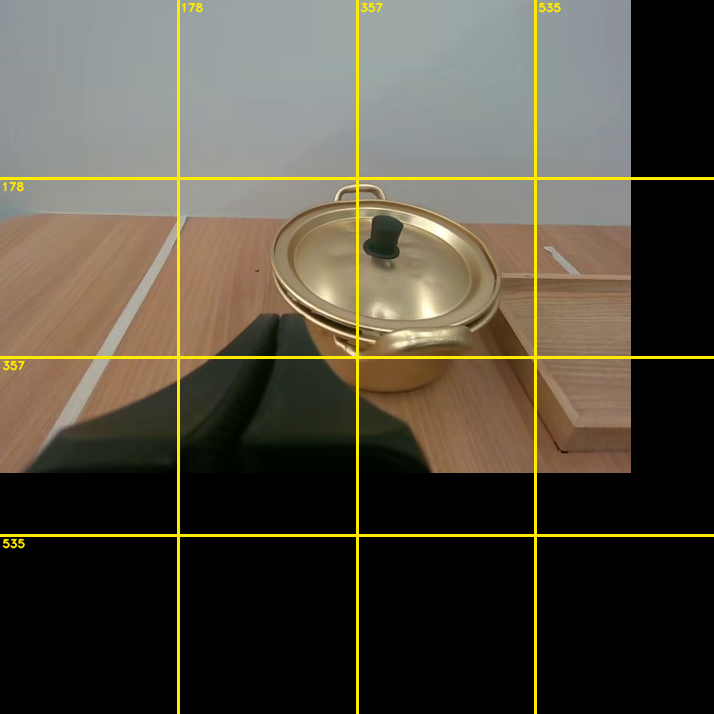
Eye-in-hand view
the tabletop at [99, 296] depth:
35 centimeters.
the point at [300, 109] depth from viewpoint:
43 centimeters.
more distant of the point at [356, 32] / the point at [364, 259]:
The point at [356, 32].
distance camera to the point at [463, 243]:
31 centimeters.
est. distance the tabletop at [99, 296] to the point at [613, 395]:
42 centimeters.
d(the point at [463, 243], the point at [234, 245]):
25 centimeters.
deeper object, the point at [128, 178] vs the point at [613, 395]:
The point at [128, 178].
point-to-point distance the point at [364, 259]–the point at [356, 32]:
25 centimeters.
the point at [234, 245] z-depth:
43 centimeters.
